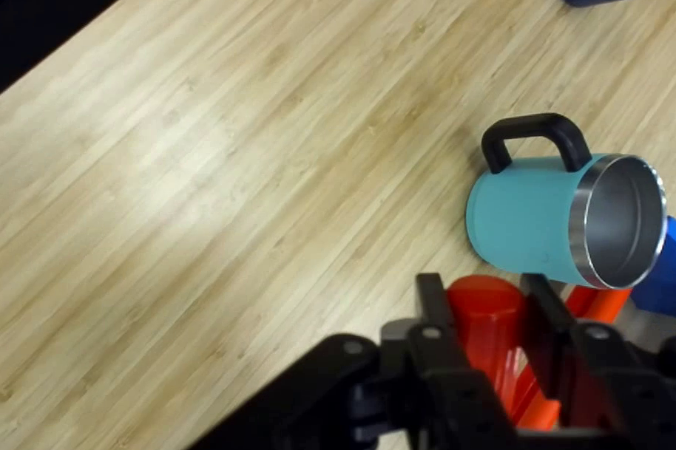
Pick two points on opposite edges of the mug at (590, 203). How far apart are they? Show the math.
Actual size: about 13.9 cm
Endpoints: (476, 181), (665, 218)
Size in the image = sqrt((665 - 476)^2 + (218 - 181)^2) = 193 px
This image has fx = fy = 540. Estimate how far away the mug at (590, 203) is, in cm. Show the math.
Depth = focal length * actual size / size in the image = 540 * 13.9 / 193 = 38.9 cm
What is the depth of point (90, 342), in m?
0.305
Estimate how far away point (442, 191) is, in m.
0.421
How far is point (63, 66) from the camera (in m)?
0.285
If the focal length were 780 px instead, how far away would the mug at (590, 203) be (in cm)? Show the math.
Depth = focal length * actual size / size in the image = 780 * 13.9 / 193 = 56.2 cm
